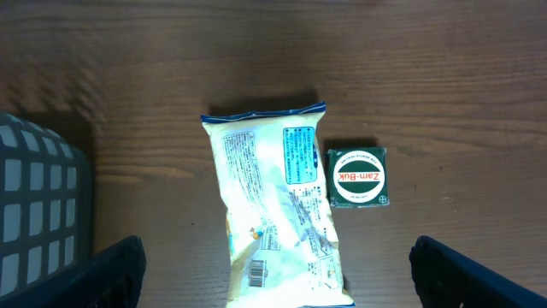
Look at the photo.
The range from the camera to the green Zam-Buk box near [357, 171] is 11.7 inches.
Laterally, the green Zam-Buk box lies away from the gripper tips by 3.5 inches right.
